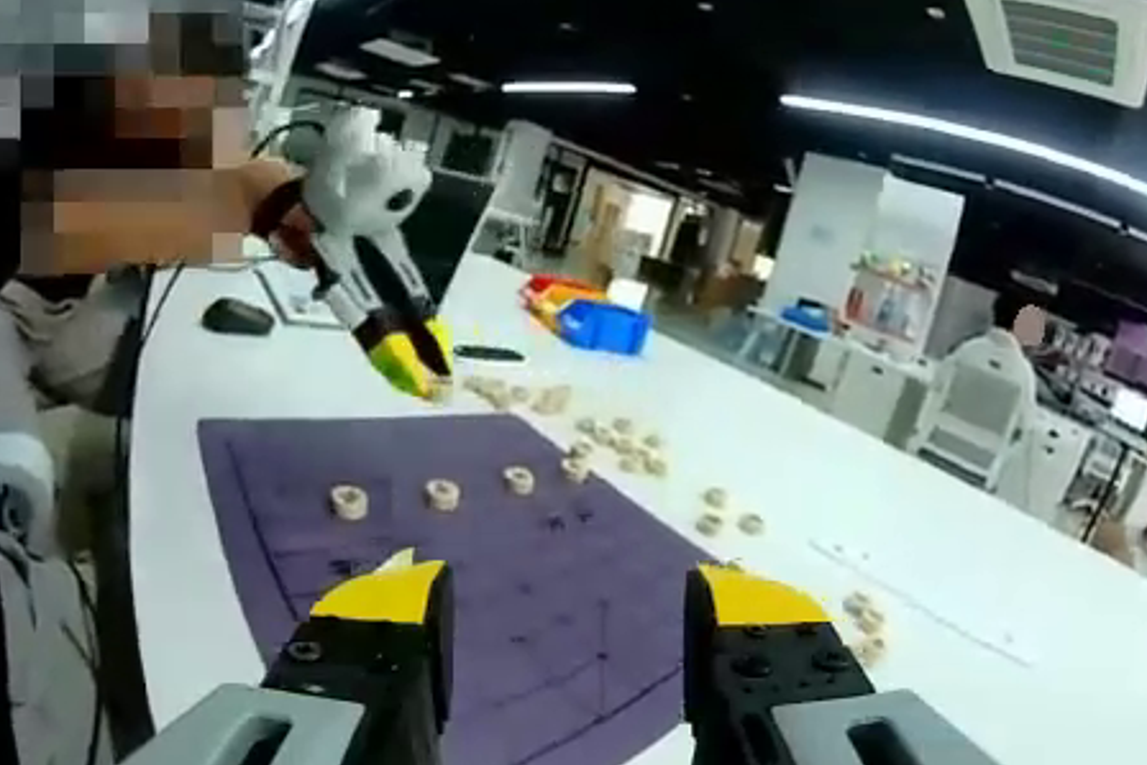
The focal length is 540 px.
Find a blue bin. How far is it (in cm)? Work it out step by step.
Pixel: (592, 326)
Edges: (559, 320), (645, 332)
Size in the image = √((645 - 559)² + (332 - 320)²) = 87 px
Actual size ≈ 17.8 cm
Depth = focal length × actual size / size in the image = 540 × 17.8 / 87 = 110.5 cm
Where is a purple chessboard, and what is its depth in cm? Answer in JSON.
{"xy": [569, 576], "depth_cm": 36.4}
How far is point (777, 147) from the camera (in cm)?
522.6
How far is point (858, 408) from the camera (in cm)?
289.6
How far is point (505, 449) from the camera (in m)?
0.541
